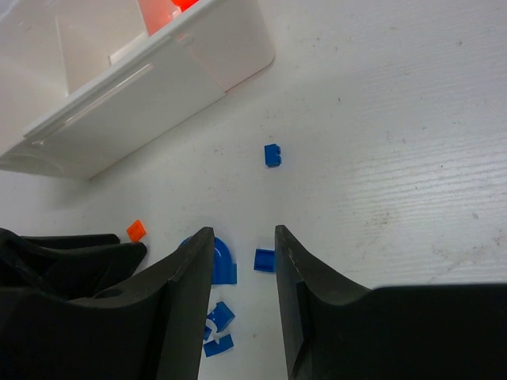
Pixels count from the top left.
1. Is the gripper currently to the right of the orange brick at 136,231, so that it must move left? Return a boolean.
True
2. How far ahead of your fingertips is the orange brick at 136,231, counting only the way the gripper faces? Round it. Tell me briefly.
The orange brick at 136,231: 8 cm.
